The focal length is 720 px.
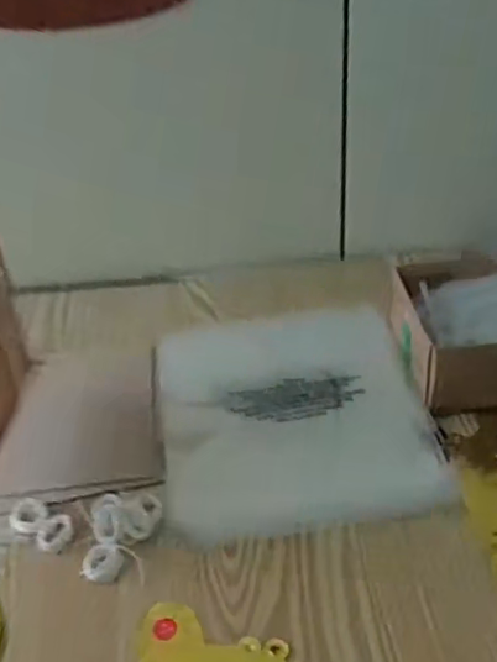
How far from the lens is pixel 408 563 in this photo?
48.0 centimetres

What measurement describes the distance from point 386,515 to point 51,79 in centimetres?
47.8

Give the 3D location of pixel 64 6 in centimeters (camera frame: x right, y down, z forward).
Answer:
(-15.6, -27.6, 64.5)

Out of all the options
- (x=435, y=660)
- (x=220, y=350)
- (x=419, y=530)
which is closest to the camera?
(x=435, y=660)

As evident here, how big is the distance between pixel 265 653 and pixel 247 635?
17 millimetres

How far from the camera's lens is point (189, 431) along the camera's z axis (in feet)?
1.892

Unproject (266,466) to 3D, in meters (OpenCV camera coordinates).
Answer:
(0.014, 0.105, 0.552)

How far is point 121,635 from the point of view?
1.478ft

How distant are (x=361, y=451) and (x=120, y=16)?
1.410 ft

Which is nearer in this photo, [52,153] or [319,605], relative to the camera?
[319,605]

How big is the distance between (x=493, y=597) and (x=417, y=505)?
0.277 ft

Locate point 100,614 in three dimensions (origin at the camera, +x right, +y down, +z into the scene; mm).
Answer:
(-95, 183, 462)

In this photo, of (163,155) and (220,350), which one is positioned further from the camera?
(163,155)

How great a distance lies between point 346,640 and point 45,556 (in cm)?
21.4

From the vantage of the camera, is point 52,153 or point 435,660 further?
point 52,153

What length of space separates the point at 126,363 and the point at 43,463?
122 mm

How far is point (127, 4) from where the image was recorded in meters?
0.651

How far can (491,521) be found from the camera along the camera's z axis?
0.499 m

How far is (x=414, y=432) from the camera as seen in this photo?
22.09 inches

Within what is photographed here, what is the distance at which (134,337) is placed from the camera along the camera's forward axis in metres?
0.721

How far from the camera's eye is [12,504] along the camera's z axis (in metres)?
0.537

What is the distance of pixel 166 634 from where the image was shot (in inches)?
17.65

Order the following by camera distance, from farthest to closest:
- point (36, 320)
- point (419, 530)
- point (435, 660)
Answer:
point (36, 320) > point (419, 530) > point (435, 660)
